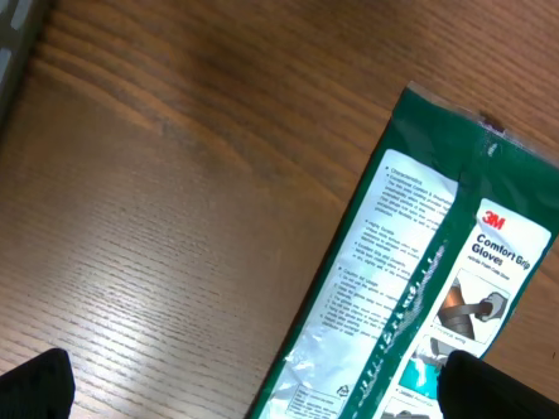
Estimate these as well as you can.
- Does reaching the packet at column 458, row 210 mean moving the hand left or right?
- right
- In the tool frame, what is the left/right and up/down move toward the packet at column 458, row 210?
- 13.1 cm right, then 3.1 cm down
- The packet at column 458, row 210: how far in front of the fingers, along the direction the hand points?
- about 16.7 cm
